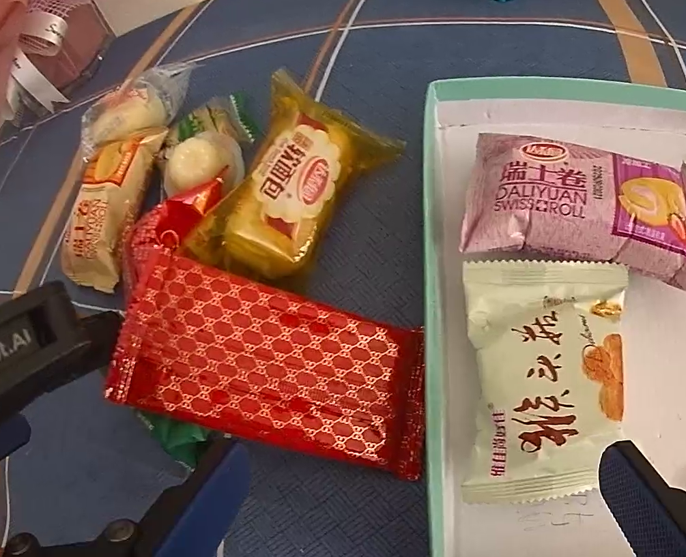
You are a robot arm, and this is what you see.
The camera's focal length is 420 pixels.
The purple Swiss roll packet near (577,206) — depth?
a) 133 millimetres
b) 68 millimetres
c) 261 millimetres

a

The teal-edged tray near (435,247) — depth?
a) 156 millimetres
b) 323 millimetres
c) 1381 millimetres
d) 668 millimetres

a

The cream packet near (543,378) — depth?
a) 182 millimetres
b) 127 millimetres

b

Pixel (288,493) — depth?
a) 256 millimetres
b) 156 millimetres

b

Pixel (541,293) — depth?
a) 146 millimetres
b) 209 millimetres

a

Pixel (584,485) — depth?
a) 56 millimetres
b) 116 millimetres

b

